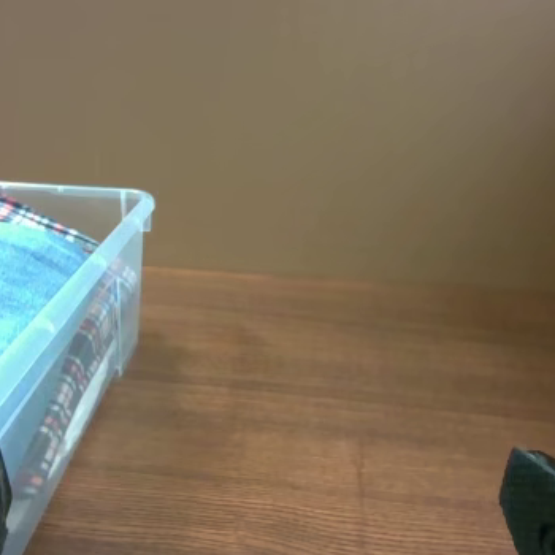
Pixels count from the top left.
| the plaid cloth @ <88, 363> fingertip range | 27.2 centimeters |
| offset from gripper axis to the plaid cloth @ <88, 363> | 12.0 centimeters left; 11.8 centimeters down |
